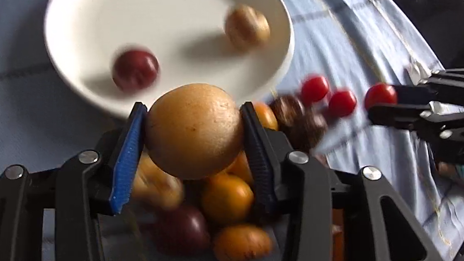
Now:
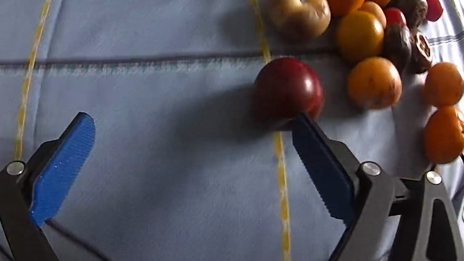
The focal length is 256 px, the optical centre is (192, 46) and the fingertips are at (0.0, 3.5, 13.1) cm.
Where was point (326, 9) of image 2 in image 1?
[174, 184]
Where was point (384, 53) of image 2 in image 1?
[251, 218]
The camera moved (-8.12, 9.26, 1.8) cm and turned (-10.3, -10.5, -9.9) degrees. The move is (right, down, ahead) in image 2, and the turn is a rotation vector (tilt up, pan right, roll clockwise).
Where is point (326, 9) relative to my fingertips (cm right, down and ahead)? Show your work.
In image 1: (174, 184)
Lens distortion: too large to triangulate
Estimated depth: about 15.0 cm
Right of the camera: about 8.8 cm
Down from the camera: about -2.4 cm
From the fingertips = (right, down, depth) - fingertips = (8.8, -2.4, 15.0) - (0.0, 3.5, 13.1) = (8.8, -5.9, 1.9) cm
Is that point where the fingertips would close? no
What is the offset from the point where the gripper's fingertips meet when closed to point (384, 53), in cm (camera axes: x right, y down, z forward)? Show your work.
In image 1: (251, 218)
Lens distortion: too large to triangulate
Estimated depth: about 13.9 cm
Right of the camera: about 13.2 cm
Down from the camera: about 0.5 cm
From the fingertips = (right, down, depth) - fingertips = (13.2, 0.5, 13.9) - (0.0, 3.5, 13.1) = (13.2, -3.0, 0.8) cm
Is that point where the fingertips would close? no
